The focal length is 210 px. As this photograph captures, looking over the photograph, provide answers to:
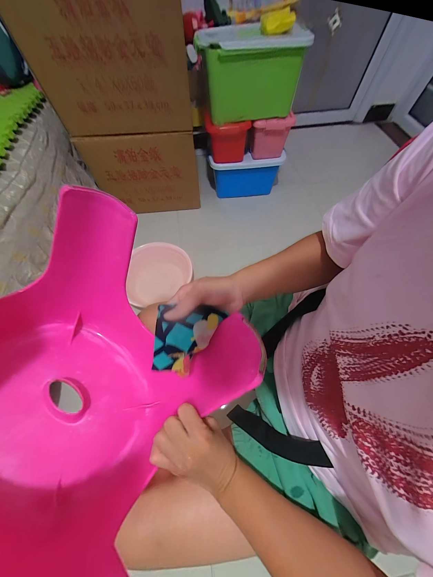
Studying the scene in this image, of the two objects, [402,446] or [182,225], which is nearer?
[402,446]

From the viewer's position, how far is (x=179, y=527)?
26.7cm

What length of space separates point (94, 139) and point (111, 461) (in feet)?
3.612

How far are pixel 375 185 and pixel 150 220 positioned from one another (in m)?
1.229

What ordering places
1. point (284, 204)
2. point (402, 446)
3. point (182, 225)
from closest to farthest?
point (402, 446), point (182, 225), point (284, 204)

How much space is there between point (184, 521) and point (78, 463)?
167 millimetres

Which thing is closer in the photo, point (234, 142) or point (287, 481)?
point (287, 481)

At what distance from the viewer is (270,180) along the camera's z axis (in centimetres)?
119.4

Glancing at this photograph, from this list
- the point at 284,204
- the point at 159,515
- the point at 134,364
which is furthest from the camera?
the point at 284,204

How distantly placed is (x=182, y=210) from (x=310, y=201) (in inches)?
42.82

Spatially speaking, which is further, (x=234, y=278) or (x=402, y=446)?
(x=234, y=278)

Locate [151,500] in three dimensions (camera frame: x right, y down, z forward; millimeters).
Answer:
(-88, 284, 276)

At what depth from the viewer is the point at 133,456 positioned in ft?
1.082

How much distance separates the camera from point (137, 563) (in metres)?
0.265

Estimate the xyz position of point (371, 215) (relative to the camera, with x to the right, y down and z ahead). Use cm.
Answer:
(17.9, -8.4, 23.9)

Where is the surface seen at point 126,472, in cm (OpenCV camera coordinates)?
(-13.7, 27.8, 31.1)

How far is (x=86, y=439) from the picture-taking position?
0.313 m

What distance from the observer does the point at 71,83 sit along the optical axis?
753 mm

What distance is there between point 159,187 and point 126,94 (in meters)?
0.362

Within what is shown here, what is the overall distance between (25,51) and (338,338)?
1244 mm

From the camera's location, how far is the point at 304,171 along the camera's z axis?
1530mm

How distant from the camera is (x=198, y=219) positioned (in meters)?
1.376

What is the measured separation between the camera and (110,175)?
102.0 cm
